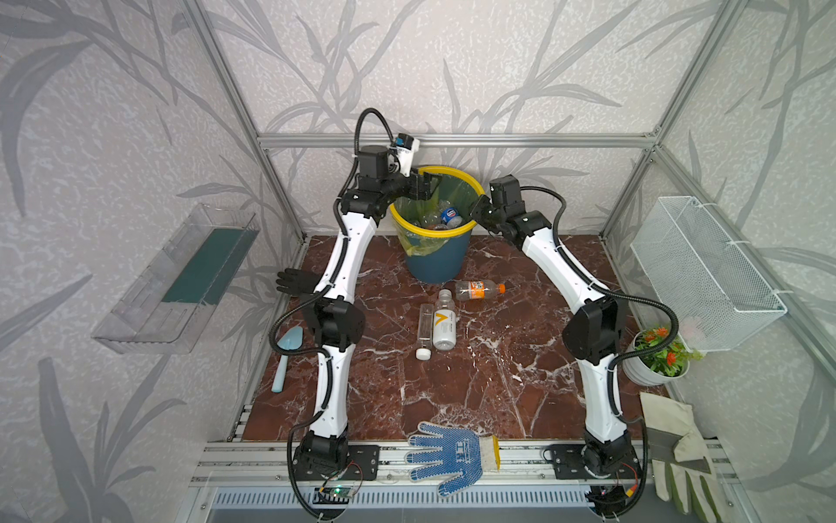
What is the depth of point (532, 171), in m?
1.09
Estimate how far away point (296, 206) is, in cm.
117.8
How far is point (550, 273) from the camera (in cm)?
62.8
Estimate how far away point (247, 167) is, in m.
0.96
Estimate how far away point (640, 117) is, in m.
0.94
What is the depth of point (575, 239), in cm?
124.1
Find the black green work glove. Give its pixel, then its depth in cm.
(295, 282), 108.2 cm
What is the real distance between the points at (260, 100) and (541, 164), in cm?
86.6
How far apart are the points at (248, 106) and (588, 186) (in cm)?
109.9
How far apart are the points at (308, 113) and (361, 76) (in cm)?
19.8
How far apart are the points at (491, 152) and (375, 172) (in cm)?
49.6
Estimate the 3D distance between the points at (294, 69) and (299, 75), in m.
0.02
